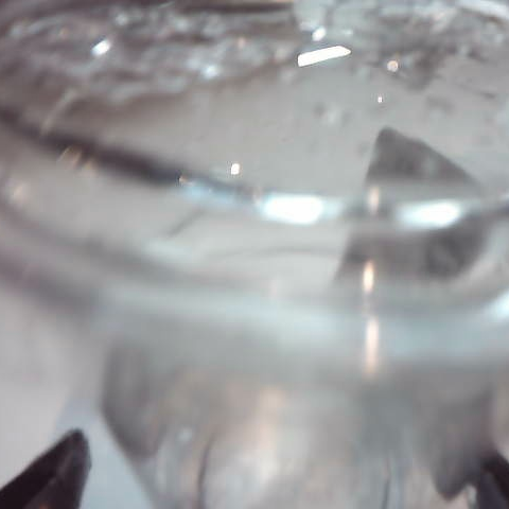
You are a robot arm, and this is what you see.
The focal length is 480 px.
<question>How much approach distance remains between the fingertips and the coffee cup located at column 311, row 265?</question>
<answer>Approx. 12.7 cm</answer>
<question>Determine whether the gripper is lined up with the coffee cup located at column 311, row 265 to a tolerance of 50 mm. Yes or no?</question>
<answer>Yes</answer>
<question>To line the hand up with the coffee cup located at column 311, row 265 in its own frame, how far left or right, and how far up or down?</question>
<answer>Right: 0.4 cm, down: 3.2 cm</answer>
